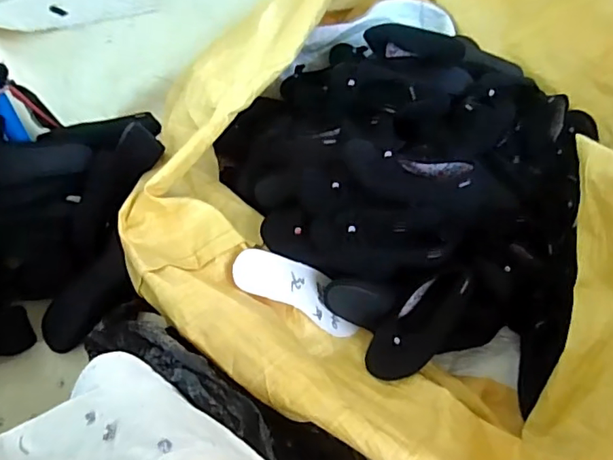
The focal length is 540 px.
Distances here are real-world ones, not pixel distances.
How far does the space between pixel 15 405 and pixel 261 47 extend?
85.2cm

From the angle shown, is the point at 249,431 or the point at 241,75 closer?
the point at 249,431

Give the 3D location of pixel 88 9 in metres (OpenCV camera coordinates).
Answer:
(-0.672, -0.679, 1.651)

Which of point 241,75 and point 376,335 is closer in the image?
point 376,335

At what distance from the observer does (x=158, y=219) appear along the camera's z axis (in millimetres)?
925

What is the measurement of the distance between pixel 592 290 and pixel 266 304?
1.798 feet

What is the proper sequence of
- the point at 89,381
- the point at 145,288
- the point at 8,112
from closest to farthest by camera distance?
the point at 89,381, the point at 145,288, the point at 8,112

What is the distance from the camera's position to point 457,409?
871mm

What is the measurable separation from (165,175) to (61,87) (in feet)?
2.22

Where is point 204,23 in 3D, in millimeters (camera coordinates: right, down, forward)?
(-318, -645, 1679)

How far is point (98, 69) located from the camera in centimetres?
150.0

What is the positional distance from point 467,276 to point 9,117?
925mm

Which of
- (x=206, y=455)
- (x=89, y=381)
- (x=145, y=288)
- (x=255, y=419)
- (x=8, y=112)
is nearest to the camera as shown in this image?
(x=206, y=455)

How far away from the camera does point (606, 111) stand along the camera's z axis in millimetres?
1339

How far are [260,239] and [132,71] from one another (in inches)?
31.51

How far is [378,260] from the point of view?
0.96 m

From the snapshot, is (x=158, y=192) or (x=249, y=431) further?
(x=158, y=192)

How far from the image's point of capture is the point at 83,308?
3.344ft

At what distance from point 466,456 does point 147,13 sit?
5.003 ft

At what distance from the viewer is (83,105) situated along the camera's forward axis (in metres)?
1.39

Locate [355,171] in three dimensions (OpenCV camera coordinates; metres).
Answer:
(0.082, -0.098, 0.901)

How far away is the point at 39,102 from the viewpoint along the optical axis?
1.08 metres

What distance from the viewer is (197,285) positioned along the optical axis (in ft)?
2.73
